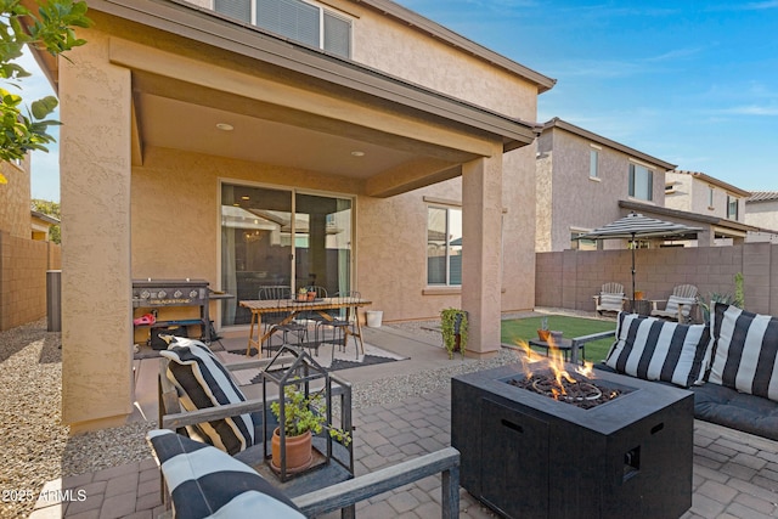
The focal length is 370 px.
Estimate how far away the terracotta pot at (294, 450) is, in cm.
157.7
